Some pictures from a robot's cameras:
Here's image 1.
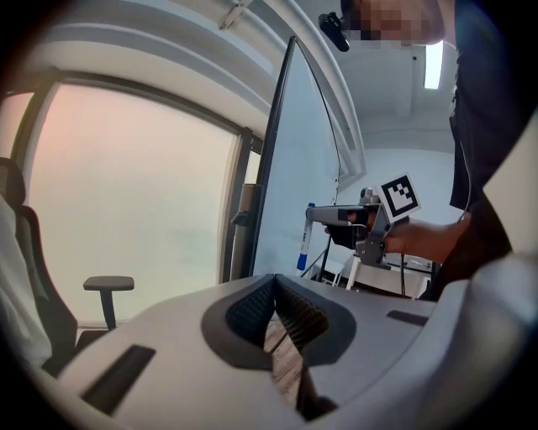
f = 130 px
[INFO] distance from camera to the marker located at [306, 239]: 247 mm
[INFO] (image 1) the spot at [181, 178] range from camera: 799 mm
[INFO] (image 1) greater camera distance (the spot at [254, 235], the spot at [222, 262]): the spot at [222, 262]
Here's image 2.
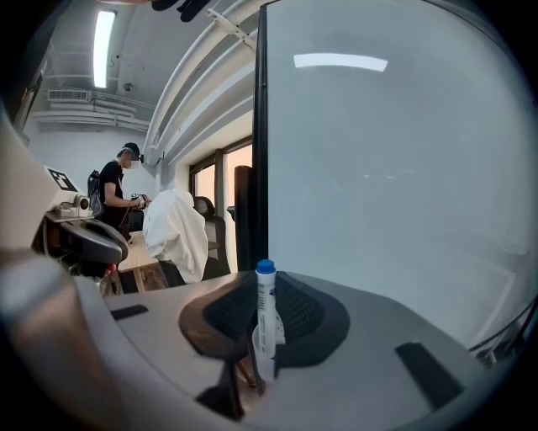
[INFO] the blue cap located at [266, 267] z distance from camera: 102 mm
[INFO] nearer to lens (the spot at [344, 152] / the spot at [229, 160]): the spot at [344, 152]
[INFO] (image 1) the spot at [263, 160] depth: 219 mm
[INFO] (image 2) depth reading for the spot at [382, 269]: 106 mm
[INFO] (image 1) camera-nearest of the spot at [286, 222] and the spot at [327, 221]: the spot at [327, 221]
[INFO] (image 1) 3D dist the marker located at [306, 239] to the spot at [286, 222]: 85 mm
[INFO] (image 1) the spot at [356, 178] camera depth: 2044 mm
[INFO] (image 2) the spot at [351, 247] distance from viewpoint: 104 mm
